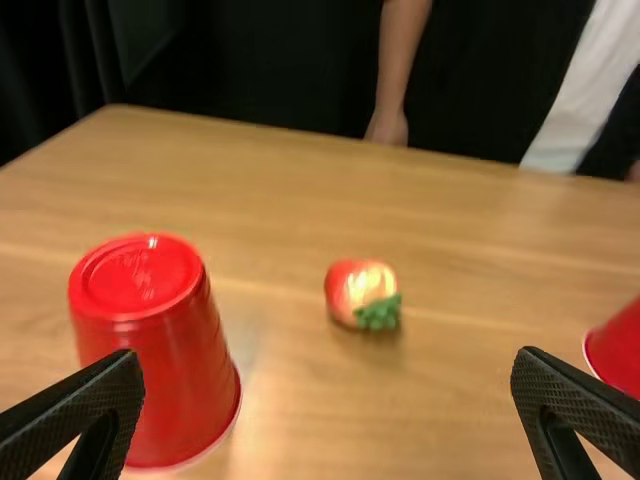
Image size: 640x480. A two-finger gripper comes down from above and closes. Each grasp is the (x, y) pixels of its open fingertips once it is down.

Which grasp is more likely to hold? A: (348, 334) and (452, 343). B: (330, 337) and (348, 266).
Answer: B

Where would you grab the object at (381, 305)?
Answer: [[308, 291], [409, 317]]

